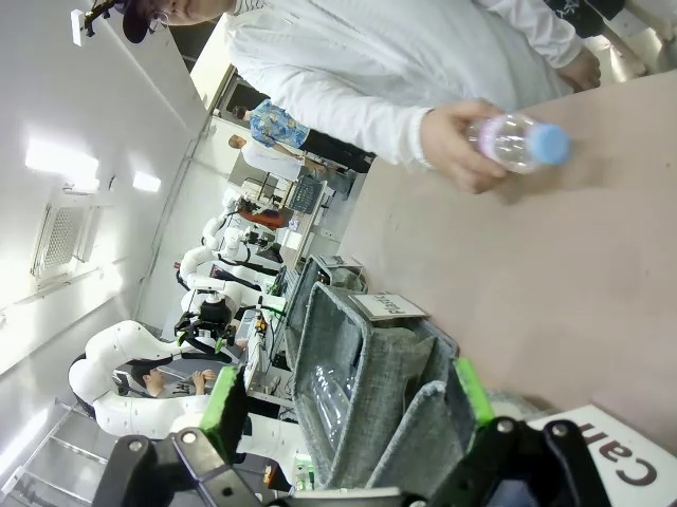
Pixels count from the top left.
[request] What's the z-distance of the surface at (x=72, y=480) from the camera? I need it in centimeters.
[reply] I'd estimate 251 cm.
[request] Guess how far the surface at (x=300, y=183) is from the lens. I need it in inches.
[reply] Around 94 in.
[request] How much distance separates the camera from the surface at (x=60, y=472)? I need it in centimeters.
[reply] The camera is 249 cm from the surface at (x=60, y=472).
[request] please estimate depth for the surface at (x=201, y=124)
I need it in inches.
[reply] About 211 in.
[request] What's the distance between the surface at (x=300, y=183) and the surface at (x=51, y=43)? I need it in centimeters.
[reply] I get 190 cm.
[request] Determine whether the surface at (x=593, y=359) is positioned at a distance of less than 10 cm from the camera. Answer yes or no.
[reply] no
